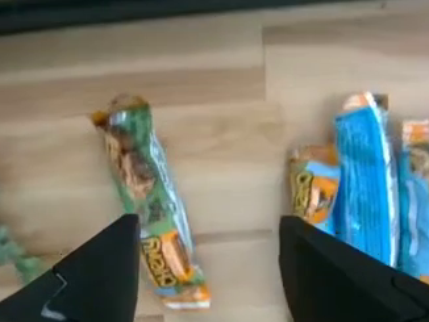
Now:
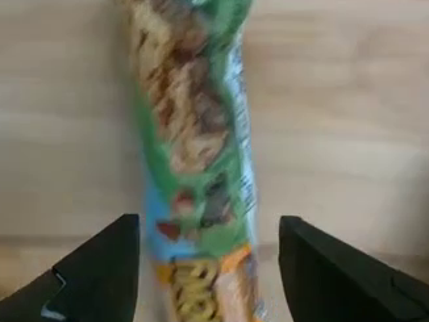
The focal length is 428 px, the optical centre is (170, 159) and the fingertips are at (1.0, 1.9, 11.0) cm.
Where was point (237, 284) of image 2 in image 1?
[173, 248]
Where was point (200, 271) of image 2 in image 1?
[153, 244]
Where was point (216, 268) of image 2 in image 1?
[160, 241]
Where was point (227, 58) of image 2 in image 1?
[148, 148]
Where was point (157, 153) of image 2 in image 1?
[124, 194]
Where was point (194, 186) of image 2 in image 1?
[143, 205]
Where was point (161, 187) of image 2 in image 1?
[127, 208]
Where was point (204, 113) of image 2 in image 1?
[141, 173]
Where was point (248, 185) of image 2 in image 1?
[173, 202]
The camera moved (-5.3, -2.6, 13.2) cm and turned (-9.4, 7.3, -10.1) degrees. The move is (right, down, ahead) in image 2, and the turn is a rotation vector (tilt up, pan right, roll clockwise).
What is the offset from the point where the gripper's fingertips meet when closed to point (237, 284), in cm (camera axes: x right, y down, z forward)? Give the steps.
Same point in image 1: (173, 248)
Lens distortion: small
Corrected for the turn = (173, 248) rotated by (9.4, -7.3, 10.1) degrees = (109, 172)
Shift in x = 109 − 237 = -128 px
Pixels from centre = 109 − 170 = -61 px
Depth = (focal length × move right − pixels from centre × move ahead) ÷ shift = (428 × (-5.3) − (-61) × 13.2) ÷ (-128) = (-2268.4 − (-805.2)) ÷ (-128) = -1463.2 ÷ (-128) = 11.4 cm
Right of the camera = (x − centre x) × depth ÷ focal length = (237 − 170) × 11.4 ÷ 428 = 1.8 cm
Down from the camera = (y − centre y) × depth ÷ focal length = (284 − 159) × 11.4 ÷ 428 = 3.3 cm
Offset = (right, down, depth) − fingertips = (1.8, 3.3, 11.4) − (1.0, 1.9, 11.0) = (0.8, 1.4, 0.4) cm
Between the fingers? maybe
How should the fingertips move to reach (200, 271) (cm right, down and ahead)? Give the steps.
Same point in image 1: (153, 244)
Lens distortion: small
Corrected for the turn = (153, 244) rotated by (9.4, -7.3, 10.1) degrees = (90, 165)
Shift in x = 90 − 200 = -110 px
Pixels from centre = 90 − 170 = -80 px
Depth = (focal length × move right − pixels from centre × move ahead) ÷ shift = (428 × (-5.3) − (-80) × 13.2) ÷ (-110) = (-2268.4 − (-1056)) ÷ (-110) = -1212.4 ÷ (-110) = 11.0 cm
Right of the camera = (x − centre x) × depth ÷ focal length = (200 − 170) × 11.0 ÷ 428 = 0.8 cm
Down from the camera = (y − centre y) × depth ÷ focal length = (271 − 159) × 11.0 ÷ 428 = 2.9 cm
Offset = (right, down, depth) − fingertips = (0.8, 2.9, 11.0) − (1.0, 1.9, 11.0) = (-0.2, 1.0, 0.0) cm
Between the fingers? yes
